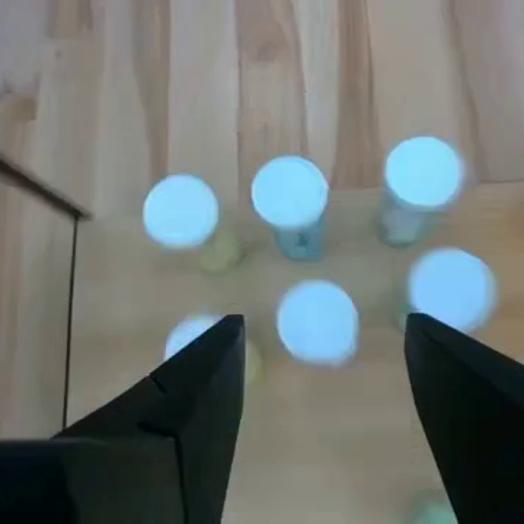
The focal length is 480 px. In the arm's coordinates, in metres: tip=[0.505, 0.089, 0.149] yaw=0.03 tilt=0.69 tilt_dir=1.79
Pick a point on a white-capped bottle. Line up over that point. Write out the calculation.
White-capped bottle: pixel (316, 320)
Spot straight below the gripper: (343, 360)
Error right in the image ≈ -0.009 m
Error up in the image ≈ 0.012 m
Image right, in the arm's axes = (cos(yaw), sin(yaw)) = (cos(0.03), sin(0.03)) = (1.000, 0.030)
Image up, in the arm's axes = (-sin(yaw), cos(yaw)) = (-0.030, 1.000)
Move = error right × image right + error up × image up = -0.009 × (1.000, 0.030) + 0.012 × (-0.030, 1.000) = (-0.009, 0.012) m
Target = tip + move = (0.505, 0.089) + (-0.009, 0.012) = (0.496, 0.101) m
Length of the move = √((-0.009)² + 0.012²) = 0.015 m
Lined up already (within 0.02 m)? 0.015 < 0.02, so yes
